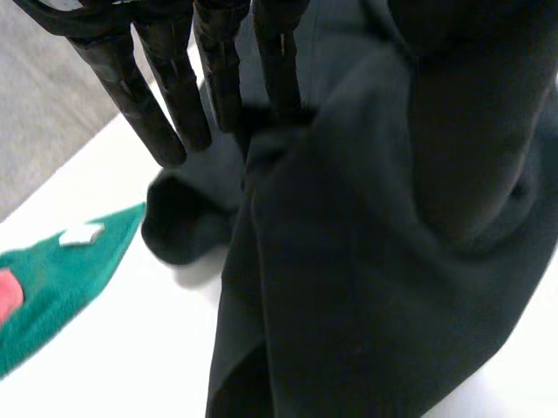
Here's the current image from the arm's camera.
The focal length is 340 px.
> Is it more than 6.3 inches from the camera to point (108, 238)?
yes
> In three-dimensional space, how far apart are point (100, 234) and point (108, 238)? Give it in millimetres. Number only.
19
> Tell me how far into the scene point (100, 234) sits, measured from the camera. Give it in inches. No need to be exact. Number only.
14
